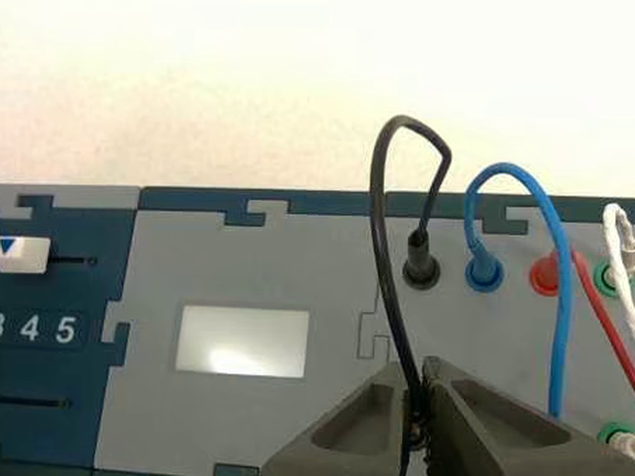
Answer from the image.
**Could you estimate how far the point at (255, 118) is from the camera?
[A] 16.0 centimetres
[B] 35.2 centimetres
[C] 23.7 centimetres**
B

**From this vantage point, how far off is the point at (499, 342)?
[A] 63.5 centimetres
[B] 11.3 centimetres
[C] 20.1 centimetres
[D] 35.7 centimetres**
C

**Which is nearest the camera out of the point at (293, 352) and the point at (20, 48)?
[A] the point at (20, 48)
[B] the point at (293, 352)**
B

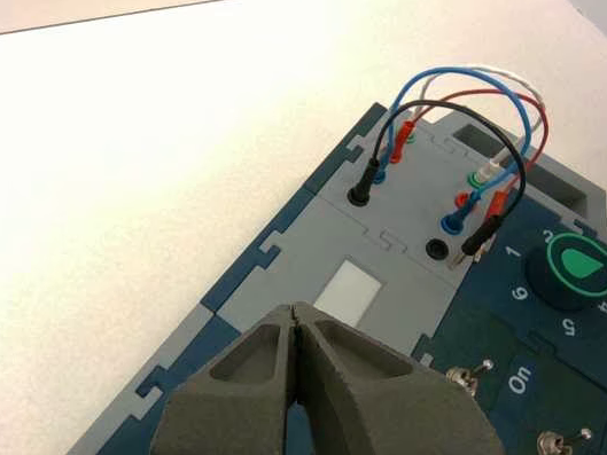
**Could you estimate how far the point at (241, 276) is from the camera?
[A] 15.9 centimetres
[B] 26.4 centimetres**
B

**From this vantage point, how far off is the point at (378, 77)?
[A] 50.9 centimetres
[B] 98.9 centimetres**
A

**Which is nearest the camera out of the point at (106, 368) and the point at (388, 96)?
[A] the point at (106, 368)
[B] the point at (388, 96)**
A

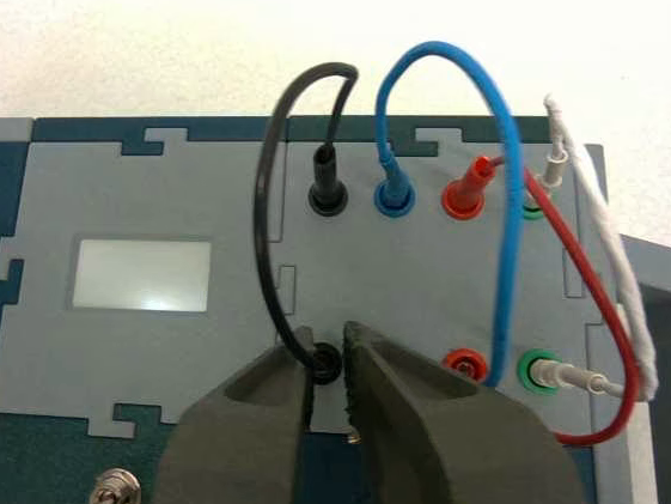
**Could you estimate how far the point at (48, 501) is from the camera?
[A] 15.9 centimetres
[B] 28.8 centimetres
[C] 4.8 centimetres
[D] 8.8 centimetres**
A

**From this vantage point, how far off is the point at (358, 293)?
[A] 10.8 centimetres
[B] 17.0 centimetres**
B

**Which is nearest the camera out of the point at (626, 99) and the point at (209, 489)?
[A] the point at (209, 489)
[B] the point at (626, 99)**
A

